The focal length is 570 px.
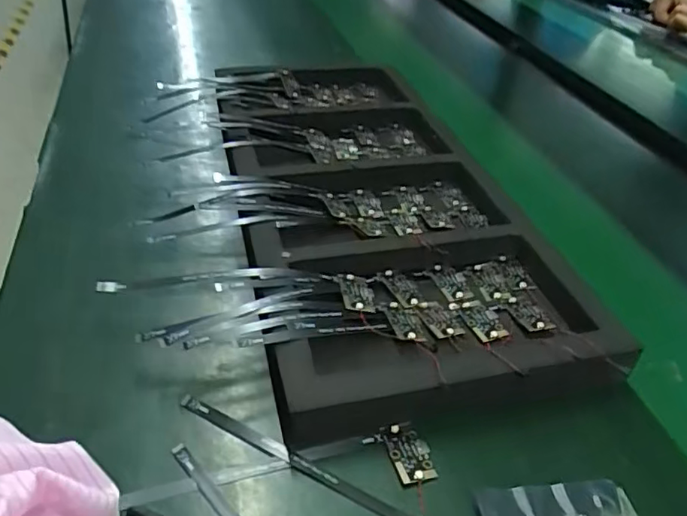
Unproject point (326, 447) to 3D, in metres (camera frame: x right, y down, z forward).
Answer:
(-0.009, 0.104, 0.315)

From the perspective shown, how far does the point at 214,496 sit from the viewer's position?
29.0 centimetres

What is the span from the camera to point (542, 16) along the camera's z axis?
186.9cm

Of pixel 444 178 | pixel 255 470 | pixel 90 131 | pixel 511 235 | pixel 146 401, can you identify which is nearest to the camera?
pixel 255 470

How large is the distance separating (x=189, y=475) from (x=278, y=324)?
0.096 meters

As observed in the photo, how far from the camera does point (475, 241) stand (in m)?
0.430

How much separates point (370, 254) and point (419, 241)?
3.9 centimetres

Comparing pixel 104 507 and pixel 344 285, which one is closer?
pixel 104 507

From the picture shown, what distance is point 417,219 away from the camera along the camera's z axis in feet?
1.611

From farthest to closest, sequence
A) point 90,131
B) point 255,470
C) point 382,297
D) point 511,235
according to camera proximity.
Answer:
point 90,131 → point 511,235 → point 382,297 → point 255,470

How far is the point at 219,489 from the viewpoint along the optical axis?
0.965 ft

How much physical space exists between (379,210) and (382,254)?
0.304ft

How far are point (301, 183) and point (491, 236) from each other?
0.164 metres

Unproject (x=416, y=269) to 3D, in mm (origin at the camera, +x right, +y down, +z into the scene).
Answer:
(55, 9, 426)

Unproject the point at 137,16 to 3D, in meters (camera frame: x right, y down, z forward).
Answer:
(-0.332, -0.390, 0.924)

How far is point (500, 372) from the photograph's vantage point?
32.7 cm

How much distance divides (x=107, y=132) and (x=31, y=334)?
293 mm

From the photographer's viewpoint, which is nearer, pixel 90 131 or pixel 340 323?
pixel 340 323

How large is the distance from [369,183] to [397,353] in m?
0.212

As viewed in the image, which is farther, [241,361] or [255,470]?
[241,361]

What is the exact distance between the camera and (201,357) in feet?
1.197

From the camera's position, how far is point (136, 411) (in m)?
0.339

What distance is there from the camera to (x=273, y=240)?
423mm
